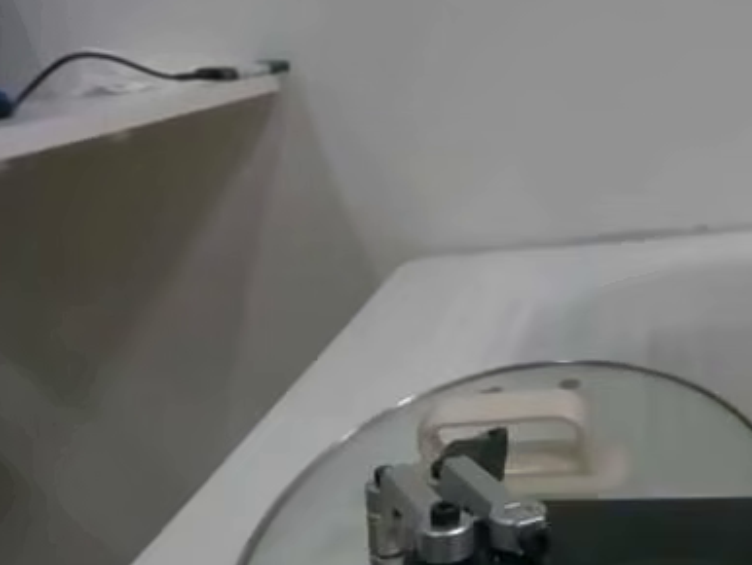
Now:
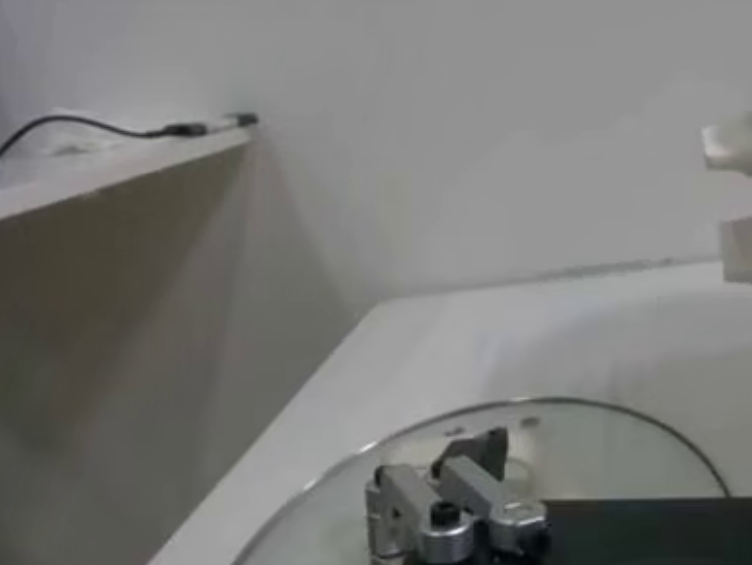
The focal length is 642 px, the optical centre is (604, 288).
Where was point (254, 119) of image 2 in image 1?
[285, 67]
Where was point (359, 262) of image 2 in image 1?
[388, 218]
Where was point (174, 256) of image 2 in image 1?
[201, 206]
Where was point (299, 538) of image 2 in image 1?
[331, 492]
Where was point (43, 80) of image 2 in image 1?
[72, 20]
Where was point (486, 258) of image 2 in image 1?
[517, 218]
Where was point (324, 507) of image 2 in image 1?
[356, 461]
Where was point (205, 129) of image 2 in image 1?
[236, 74]
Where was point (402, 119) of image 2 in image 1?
[436, 71]
